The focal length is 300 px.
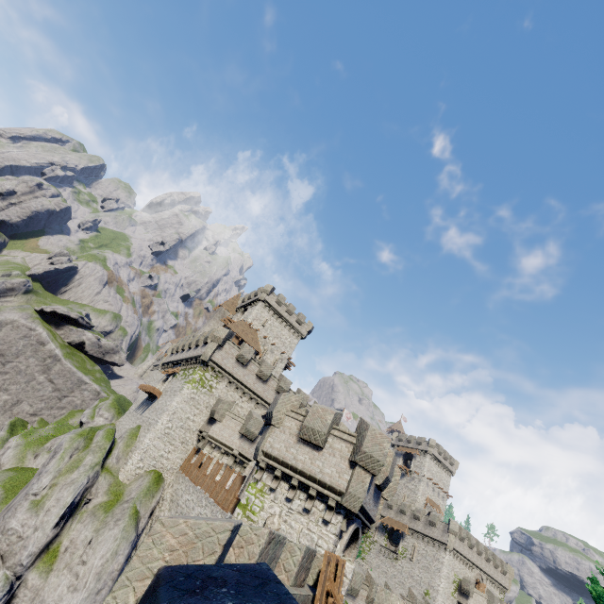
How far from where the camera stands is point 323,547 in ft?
41.9

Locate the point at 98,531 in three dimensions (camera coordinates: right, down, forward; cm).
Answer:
(-1393, 1574, 2069)

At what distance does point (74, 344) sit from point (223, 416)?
49.3 meters

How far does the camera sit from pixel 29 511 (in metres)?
19.2

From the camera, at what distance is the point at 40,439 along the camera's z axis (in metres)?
33.0

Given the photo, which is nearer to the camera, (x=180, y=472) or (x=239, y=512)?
(x=239, y=512)

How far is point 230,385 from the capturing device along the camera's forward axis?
104 ft

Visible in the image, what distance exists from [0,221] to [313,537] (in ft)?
340

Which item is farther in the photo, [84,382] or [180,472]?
[84,382]

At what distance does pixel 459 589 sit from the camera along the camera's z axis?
47.5 meters

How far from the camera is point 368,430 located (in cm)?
1443

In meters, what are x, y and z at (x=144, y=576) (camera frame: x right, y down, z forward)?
(-2.50, 4.37, 4.81)

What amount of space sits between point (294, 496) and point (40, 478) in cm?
1916

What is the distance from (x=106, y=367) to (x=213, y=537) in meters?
82.7

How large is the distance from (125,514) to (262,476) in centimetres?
1415

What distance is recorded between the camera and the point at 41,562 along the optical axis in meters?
18.5

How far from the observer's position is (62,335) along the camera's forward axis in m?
59.0

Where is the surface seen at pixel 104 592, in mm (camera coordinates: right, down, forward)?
(-12214, 17927, 18656)

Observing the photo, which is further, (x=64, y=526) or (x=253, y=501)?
(x=64, y=526)

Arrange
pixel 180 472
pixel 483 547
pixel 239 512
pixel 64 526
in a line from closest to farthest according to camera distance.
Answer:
pixel 239 512 < pixel 64 526 < pixel 180 472 < pixel 483 547

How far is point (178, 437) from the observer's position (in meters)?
28.0

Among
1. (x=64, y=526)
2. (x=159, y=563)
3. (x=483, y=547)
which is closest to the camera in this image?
(x=159, y=563)

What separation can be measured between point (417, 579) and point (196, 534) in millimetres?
62704
